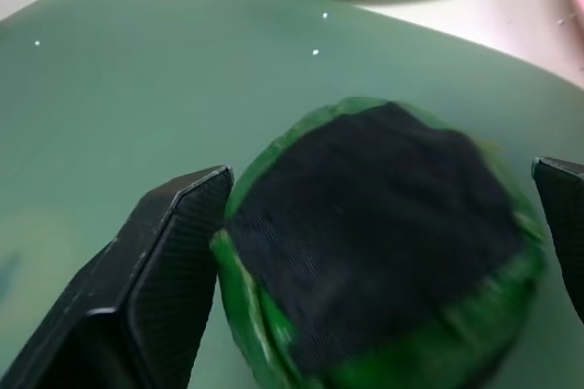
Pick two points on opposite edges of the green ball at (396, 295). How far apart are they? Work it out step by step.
Actual size: about 5.7 cm
Edges: (272, 144), (471, 387)
Size in pixels = sqrt((471 - 272)^2 + (387 - 144)^2) = 314 px
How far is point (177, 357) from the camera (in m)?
0.07
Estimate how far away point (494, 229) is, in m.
0.07
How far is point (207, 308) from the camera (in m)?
0.08
